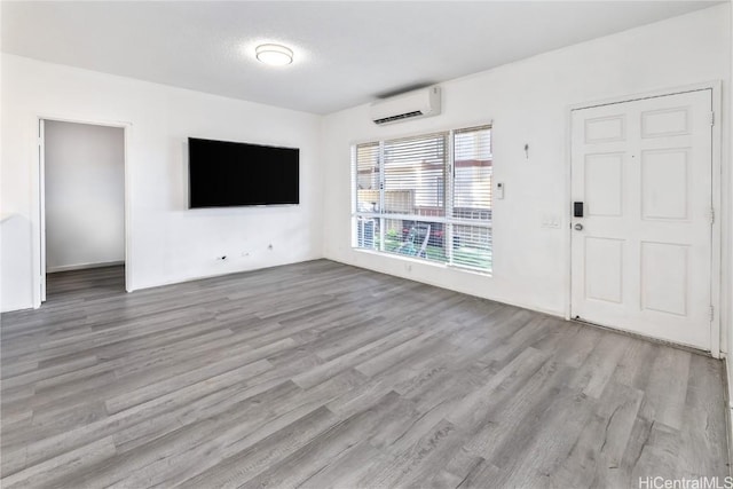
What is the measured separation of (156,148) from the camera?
4770 mm

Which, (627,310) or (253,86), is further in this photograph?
(253,86)

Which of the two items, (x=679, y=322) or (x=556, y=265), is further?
(x=556, y=265)

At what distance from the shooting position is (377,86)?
4742 millimetres

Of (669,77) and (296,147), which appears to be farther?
(296,147)

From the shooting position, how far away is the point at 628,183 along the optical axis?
3.18 metres

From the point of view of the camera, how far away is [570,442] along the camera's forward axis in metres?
1.83

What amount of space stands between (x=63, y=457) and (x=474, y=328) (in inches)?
119

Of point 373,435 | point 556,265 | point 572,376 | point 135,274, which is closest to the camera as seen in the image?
point 373,435

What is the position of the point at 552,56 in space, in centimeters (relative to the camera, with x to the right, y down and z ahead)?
(188, -190, 357)

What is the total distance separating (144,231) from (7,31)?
236 centimetres

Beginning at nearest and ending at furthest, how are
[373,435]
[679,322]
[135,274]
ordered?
1. [373,435]
2. [679,322]
3. [135,274]

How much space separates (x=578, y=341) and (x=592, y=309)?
0.59m

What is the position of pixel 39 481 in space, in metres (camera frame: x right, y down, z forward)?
(-1.45, 1.05, 1.57)

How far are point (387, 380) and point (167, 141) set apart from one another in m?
4.43

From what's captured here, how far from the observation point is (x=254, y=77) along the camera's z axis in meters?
4.41

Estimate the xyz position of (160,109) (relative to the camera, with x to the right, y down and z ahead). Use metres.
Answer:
(-2.76, -1.82, 4.76)

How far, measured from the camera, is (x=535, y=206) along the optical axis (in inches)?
150

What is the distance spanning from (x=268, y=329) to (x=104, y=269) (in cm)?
440

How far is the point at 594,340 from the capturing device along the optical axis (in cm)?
310

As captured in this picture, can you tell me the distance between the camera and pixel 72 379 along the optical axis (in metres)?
2.45

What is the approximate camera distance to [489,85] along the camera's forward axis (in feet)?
13.5

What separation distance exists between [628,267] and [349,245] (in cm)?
407
